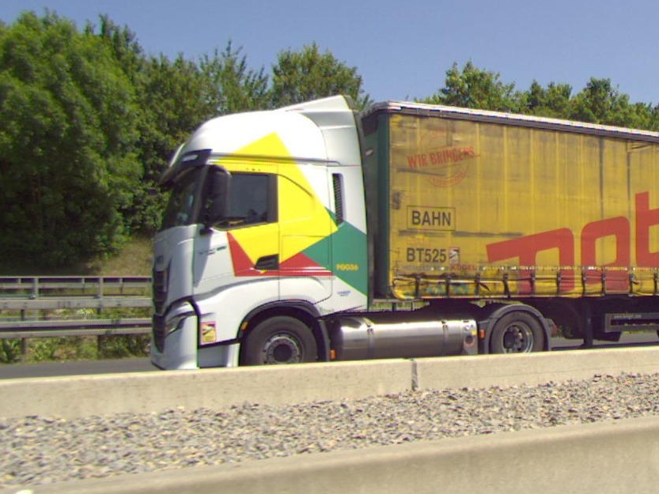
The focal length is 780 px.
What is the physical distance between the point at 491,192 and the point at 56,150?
26.8 metres

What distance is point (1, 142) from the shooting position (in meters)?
33.6

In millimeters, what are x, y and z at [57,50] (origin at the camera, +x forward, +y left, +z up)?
(34607, 10587, 7610)

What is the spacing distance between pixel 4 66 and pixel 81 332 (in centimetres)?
1875

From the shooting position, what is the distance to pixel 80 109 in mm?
34252

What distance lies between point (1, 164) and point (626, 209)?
33.1 metres

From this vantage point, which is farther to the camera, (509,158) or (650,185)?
(650,185)

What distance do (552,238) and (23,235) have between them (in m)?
30.0

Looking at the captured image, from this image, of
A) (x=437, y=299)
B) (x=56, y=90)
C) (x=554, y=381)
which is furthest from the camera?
(x=56, y=90)

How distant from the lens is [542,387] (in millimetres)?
5100

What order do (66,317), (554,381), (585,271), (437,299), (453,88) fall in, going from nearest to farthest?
(554,381), (437,299), (585,271), (66,317), (453,88)

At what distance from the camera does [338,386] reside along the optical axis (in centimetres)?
519

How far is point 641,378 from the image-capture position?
17.7 ft

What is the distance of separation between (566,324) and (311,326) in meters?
4.36

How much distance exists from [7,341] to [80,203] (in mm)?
19731

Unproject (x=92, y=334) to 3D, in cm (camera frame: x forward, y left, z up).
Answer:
(1757, 474, -175)

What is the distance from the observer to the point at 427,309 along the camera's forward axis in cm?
1181

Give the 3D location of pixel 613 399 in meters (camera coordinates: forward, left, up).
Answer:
(4.56, -1.74, -0.91)

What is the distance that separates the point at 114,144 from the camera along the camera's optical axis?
3689cm

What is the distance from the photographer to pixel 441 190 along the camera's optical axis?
38.9 feet

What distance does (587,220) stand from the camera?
12.7 metres

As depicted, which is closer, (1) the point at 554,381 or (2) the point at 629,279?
(1) the point at 554,381

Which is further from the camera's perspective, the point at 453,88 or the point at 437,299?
the point at 453,88
